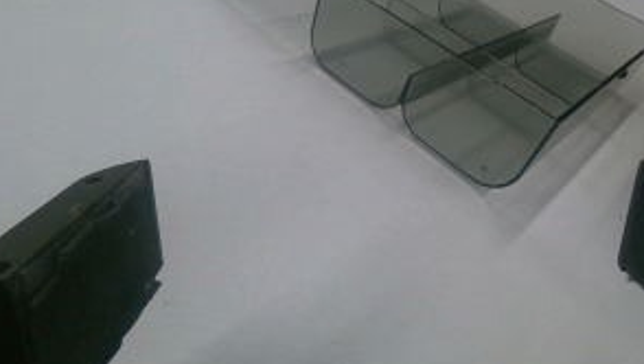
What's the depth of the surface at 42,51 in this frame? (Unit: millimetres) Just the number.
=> 194
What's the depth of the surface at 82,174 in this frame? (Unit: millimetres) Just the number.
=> 156
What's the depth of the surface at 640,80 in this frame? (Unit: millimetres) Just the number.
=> 330
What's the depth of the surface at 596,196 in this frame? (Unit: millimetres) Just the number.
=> 215
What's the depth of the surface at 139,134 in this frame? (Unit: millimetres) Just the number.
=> 174
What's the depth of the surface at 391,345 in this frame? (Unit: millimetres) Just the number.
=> 138
